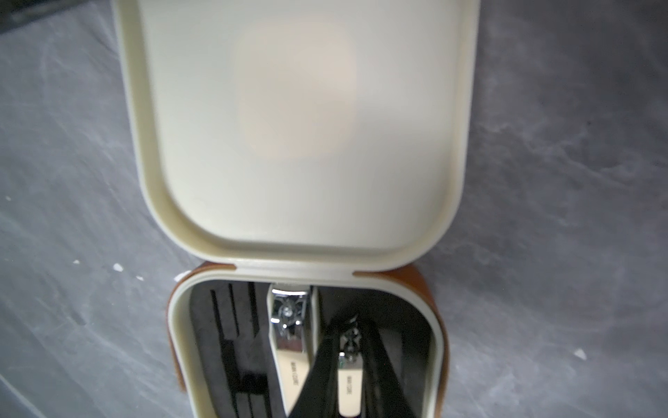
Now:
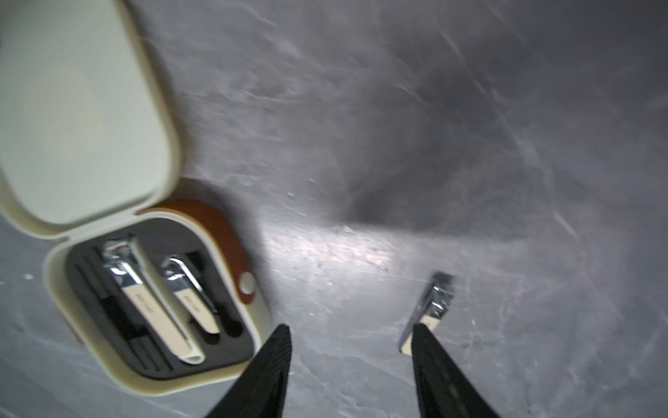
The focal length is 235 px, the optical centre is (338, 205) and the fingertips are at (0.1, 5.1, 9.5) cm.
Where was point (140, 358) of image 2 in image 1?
[239, 414]
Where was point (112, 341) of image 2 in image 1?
[212, 385]
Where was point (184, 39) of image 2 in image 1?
[514, 46]
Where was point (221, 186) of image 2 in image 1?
[446, 252]
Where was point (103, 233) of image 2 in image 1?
[289, 280]
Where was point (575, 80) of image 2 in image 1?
out of view
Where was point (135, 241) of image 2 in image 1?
[315, 294]
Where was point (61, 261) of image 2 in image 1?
[197, 285]
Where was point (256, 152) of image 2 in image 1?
[521, 227]
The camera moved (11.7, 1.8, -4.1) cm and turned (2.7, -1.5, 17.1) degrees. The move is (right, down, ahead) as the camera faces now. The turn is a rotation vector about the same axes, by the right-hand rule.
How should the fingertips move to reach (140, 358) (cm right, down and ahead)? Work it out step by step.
Match in image 1: (239, 414)
Lens distortion: small
Corrected for the turn = (239, 414) rotated by (-2.7, 1.5, -17.1) degrees = (311, 453)
Parallax in x = 311 - 140 = 171 px
Pixels from centre = 311 - 338 = -27 px
Depth = (focal length · move right - pixels from centre · move ahead) / parallax = (235 · 11.7 - (-27) · (-4.1)) / 171 = (2749.5 - 110.7) / 171 = 2638.8 / 171 = 15.4 cm
Right of the camera ≈ -13.1 cm
Down from the camera ≈ 9.3 cm
Offset = (right, down, depth) - fingertips = (-13.1, 9.3, 15.4) - (0.1, 5.1, 9.5) = (-13.2, 4.2, 5.9) cm
Would closing now pinch that exact spot? no
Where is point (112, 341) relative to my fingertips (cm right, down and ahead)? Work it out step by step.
Match in image 1: (212, 385)
Lens distortion: small
Corrected for the turn = (212, 385) rotated by (-2.7, 1.5, -17.1) degrees = (276, 431)
Parallax in x = 276 - 112 = 164 px
Pixels from centre = 276 - 338 = -62 px
Depth = (focal length · move right - pixels from centre · move ahead) / parallax = (235 · 11.7 - (-62) · (-4.1)) / 164 = (2749.5 - 254.2) / 164 = 2495.3 / 164 = 15.2 cm
Right of the camera ≈ -14.7 cm
Down from the camera ≈ 8.2 cm
Offset = (right, down, depth) - fingertips = (-14.7, 8.2, 15.2) - (0.1, 5.1, 9.5) = (-14.8, 3.1, 5.7) cm
Would closing now pinch that exact spot? no
